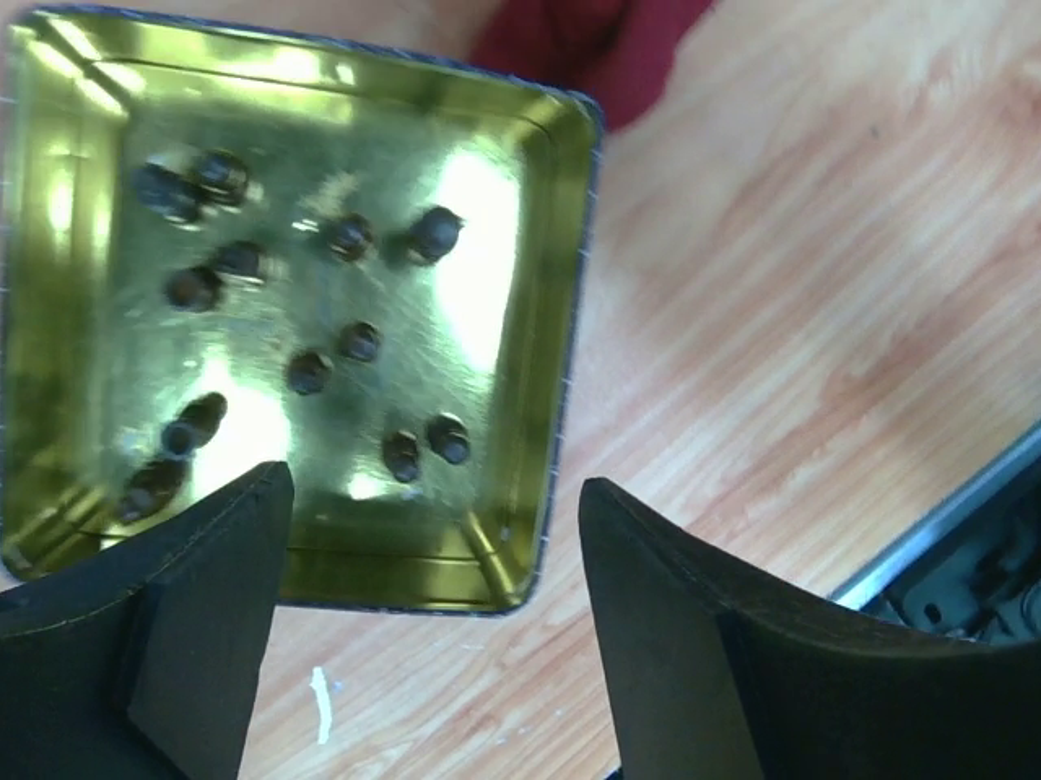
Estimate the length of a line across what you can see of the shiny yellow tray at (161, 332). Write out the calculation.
Physical size ~ 17.4 cm
Edge pixels: (4, 288), (569, 340)
Apparent size = sqrt((569 - 4)**2 + (340 - 288)**2) = 567 px
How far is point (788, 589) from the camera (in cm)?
8.7
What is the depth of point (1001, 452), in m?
0.309
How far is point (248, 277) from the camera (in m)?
0.242
